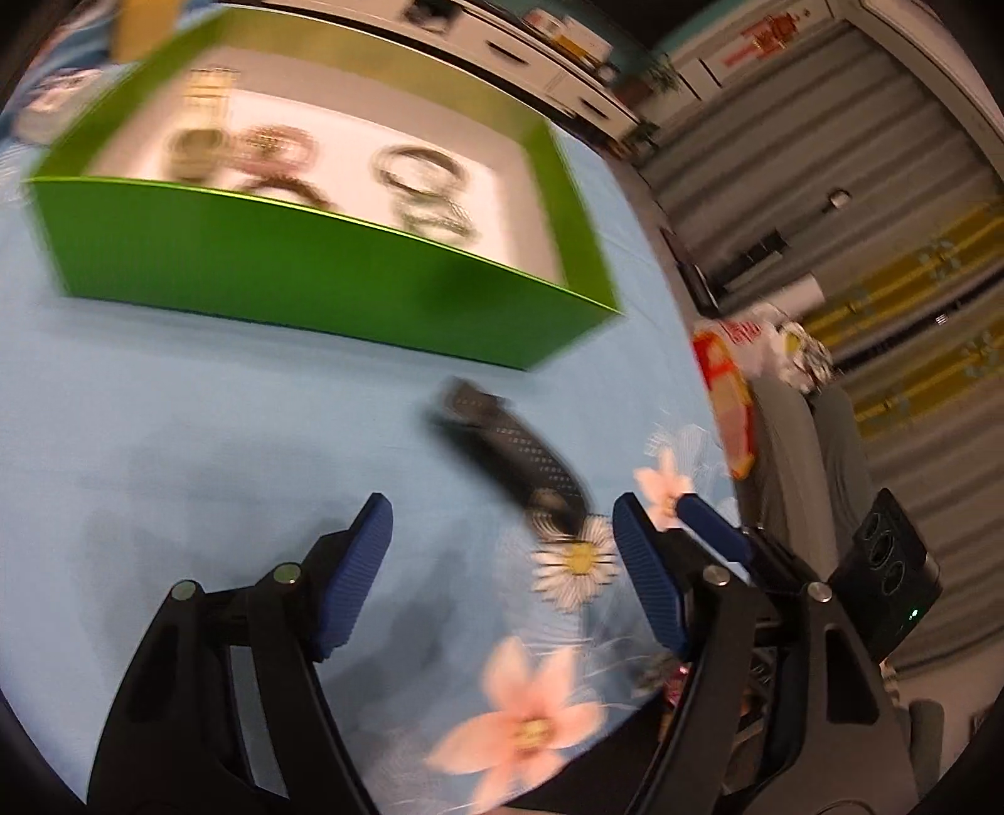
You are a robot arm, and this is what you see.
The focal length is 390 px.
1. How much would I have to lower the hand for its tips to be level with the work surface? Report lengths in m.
0.053
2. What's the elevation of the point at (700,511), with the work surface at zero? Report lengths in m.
0.063
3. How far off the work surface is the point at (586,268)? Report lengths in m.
0.059
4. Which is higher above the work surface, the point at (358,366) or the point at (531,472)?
point at (531,472)
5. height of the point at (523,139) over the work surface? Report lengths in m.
0.045
